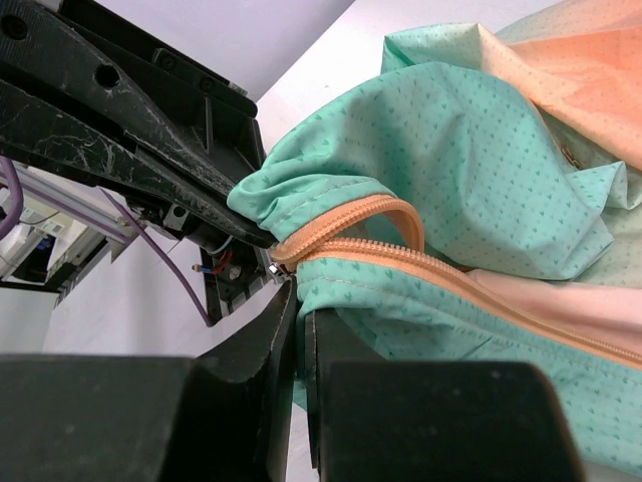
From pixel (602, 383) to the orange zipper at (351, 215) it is 152 millimeters.
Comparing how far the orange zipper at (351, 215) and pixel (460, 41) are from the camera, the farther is pixel (460, 41).
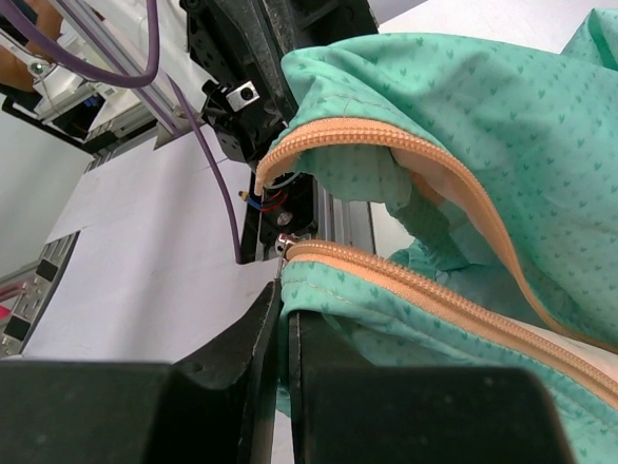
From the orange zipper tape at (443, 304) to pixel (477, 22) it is 535 millimeters.
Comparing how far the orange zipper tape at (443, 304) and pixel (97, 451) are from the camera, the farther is the orange zipper tape at (443, 304).
